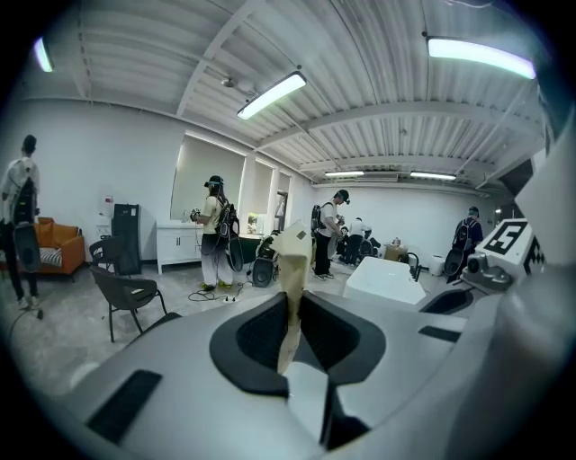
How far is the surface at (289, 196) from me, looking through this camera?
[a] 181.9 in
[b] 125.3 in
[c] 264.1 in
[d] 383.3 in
[a] 181.9 in
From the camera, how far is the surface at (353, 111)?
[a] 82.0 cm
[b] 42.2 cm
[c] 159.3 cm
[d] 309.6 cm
[c] 159.3 cm
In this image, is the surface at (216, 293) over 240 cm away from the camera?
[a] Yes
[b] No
[b] No
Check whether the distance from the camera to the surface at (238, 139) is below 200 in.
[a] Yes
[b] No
[a] Yes
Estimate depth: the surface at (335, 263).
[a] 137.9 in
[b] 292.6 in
[a] 137.9 in
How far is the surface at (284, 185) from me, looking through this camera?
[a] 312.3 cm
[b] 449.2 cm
[b] 449.2 cm
